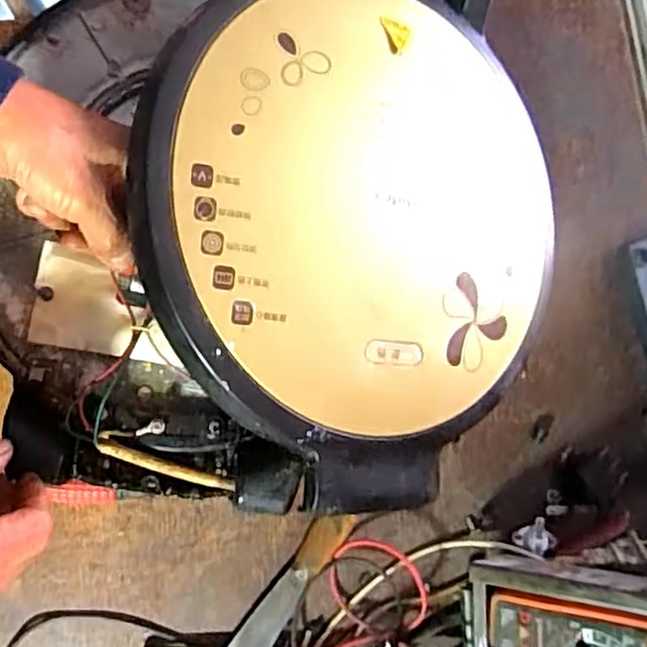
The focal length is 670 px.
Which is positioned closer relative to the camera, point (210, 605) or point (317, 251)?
point (317, 251)

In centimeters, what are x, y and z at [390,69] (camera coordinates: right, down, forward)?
(4.1, -16.2, 42.8)

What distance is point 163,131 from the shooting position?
35.4 cm

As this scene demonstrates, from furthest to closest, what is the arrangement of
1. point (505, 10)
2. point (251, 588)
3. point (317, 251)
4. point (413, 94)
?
point (505, 10), point (251, 588), point (413, 94), point (317, 251)

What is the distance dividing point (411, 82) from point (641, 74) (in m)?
0.272

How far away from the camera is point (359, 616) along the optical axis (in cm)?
49.0

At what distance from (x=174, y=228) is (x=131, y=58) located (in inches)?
6.94

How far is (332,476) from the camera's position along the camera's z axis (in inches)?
15.76

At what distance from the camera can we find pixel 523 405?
1.771 feet

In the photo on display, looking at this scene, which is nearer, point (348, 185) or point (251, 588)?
point (348, 185)

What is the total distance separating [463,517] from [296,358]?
218mm

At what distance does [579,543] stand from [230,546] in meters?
0.251

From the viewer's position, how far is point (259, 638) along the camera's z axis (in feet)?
1.549

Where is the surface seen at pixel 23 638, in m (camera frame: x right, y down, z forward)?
(-0.213, 0.223, 0.457)

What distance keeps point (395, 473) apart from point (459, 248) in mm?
152

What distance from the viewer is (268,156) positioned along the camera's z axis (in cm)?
37.8

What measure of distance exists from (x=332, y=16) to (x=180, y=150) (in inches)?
5.52

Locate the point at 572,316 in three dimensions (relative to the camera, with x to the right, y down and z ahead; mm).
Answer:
(189, -6, 545)

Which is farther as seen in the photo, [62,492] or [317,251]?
[62,492]

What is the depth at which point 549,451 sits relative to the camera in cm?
53.6

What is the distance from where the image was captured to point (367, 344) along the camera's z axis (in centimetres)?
40.6

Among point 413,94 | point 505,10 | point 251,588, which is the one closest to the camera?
point 413,94

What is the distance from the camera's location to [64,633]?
459 mm
